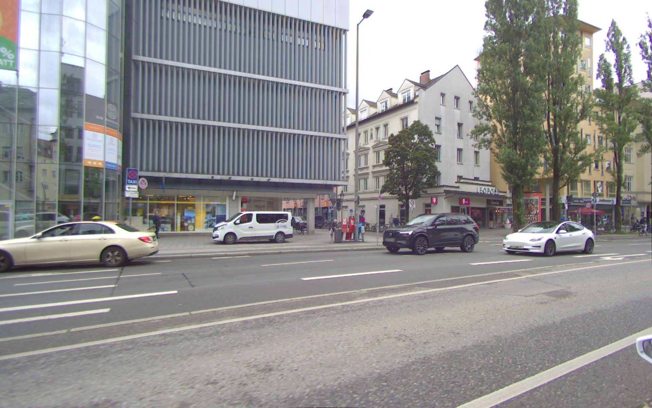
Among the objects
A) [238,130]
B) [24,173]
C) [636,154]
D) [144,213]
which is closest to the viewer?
[238,130]

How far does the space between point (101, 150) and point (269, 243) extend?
10.7 metres

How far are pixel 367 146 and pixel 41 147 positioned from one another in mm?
36491

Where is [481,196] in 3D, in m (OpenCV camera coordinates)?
(18.62, -1.14, 40.74)

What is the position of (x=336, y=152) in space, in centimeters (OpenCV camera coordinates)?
(71, -455, 2930)

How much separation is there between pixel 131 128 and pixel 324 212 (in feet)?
128

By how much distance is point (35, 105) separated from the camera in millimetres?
17241

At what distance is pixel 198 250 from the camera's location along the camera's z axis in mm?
14364

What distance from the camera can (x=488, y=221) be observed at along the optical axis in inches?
1676

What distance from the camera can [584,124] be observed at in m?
43.1

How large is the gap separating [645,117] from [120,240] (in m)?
54.4

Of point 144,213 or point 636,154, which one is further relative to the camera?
point 636,154

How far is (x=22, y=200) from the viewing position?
734 inches

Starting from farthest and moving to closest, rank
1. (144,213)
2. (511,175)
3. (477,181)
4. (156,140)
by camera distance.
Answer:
(477,181)
(144,213)
(511,175)
(156,140)

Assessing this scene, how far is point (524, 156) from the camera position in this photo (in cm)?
2901

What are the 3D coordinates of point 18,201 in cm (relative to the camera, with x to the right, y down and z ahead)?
(-1721, -24, 1856)

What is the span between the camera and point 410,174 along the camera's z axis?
33132mm

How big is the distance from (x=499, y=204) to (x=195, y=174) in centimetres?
3501

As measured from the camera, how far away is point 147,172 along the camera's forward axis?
938 inches

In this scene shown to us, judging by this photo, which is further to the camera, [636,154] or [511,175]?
[636,154]

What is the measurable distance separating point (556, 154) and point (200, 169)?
32.0 m

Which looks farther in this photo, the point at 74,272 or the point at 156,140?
the point at 156,140

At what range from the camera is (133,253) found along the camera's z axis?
1091cm
